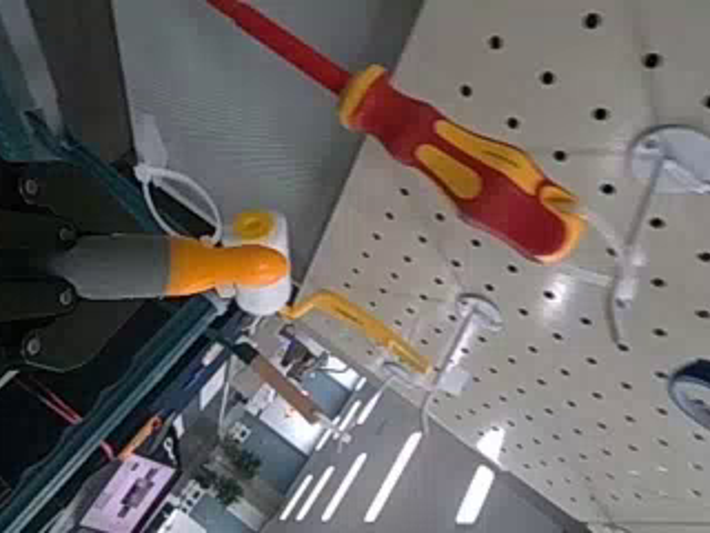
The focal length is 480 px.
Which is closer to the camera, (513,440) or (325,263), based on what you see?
(325,263)

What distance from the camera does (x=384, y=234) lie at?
36.3 cm

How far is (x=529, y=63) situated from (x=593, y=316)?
16.7 centimetres

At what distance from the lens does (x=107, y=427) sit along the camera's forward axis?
19.7 centimetres

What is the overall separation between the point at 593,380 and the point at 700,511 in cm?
16.2

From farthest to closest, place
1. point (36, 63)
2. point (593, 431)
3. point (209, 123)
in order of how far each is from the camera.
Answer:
point (209, 123) → point (593, 431) → point (36, 63)

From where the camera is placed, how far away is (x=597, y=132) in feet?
0.74

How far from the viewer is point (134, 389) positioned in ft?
0.66

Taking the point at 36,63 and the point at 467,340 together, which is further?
the point at 467,340

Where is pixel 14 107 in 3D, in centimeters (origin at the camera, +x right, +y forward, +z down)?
(-15.8, 21.8, -7.4)

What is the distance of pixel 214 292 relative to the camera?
0.771 ft

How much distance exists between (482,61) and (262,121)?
8.45 inches

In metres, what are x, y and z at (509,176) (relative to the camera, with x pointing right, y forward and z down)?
(0.052, 0.165, -0.031)

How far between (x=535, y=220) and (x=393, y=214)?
7.02 inches

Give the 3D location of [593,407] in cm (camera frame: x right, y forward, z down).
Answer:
(18.3, 37.1, 10.8)

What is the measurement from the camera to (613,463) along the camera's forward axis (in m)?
0.41

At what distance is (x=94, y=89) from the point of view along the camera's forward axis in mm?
450

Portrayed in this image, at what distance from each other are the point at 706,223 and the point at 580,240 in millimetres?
59

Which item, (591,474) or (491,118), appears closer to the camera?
(491,118)

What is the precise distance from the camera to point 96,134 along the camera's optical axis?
49.4 centimetres

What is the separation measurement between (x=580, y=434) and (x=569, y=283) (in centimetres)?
18.1

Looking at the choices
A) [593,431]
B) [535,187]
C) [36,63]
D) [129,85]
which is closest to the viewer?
[535,187]

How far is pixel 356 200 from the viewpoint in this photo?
14.03 inches
